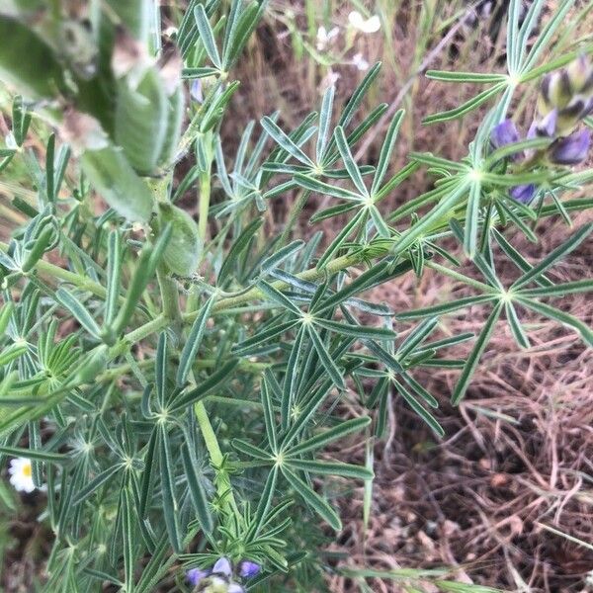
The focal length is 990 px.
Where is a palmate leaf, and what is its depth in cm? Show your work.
Location: (169, 490)
Endpoints: (161, 423), (176, 551)
Apparent size = sqrt((176 - 161)^2 + (551 - 423)^2) = 129 px
True size ≈ 4.2 cm
Depth = focal length * true size / apparent size = 990 * 4.2 / 129 = 32.2 cm
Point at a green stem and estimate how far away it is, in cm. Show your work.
Location: (215, 459)
Endpoints: (198, 402), (239, 520)
Apparent size = sqrt((239 - 198)^2 + (520 - 402)^2) = 125 px
True size ≈ 4.3 cm
Depth = focal length * true size / apparent size = 990 * 4.3 / 125 = 34.1 cm
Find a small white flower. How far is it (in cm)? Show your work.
Location: (21, 474)
Endpoints: (17, 458), (27, 492)
Apparent size = sqrt((27 - 17)^2 + (492 - 458)^2) = 35 px
True size ≈ 1.8 cm
Depth = focal length * true size / apparent size = 990 * 1.8 / 35 = 50.9 cm
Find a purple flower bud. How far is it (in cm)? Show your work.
Location: (570, 148)
Endpoints: (551, 160), (590, 136)
Apparent size = sqrt((590 - 551)^2 + (160 - 136)^2) = 46 px
True size ≈ 1.2 cm
Depth = focal length * true size / apparent size = 990 * 1.2 / 46 = 25.8 cm
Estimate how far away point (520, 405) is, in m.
0.530
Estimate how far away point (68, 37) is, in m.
0.226
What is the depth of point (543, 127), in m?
0.273
